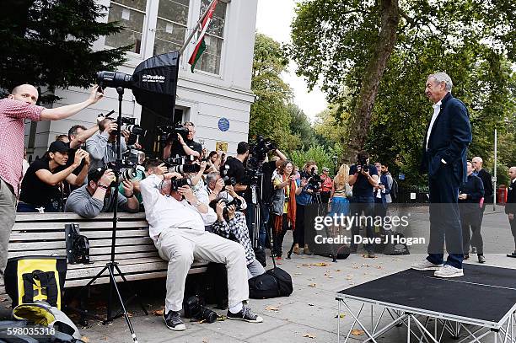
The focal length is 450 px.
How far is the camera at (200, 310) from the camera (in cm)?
490.2
